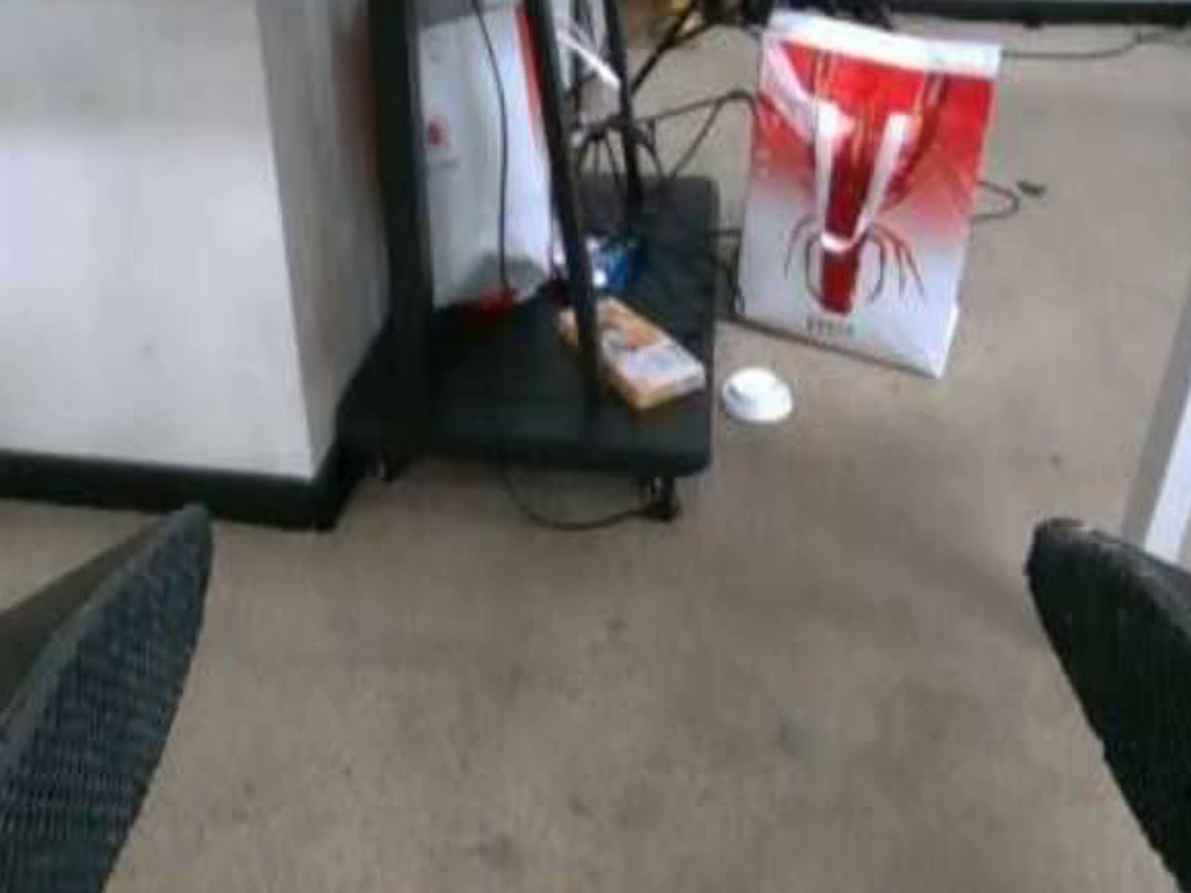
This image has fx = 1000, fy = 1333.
Prompt: How wide must the gripper open to fit around the red-and-white bag seen at 860,194?
Response: Roughly 0.28 m.

Prompt: distance camera the red-and-white bag seen at 860,194
Response: Roughly 1.26 m.

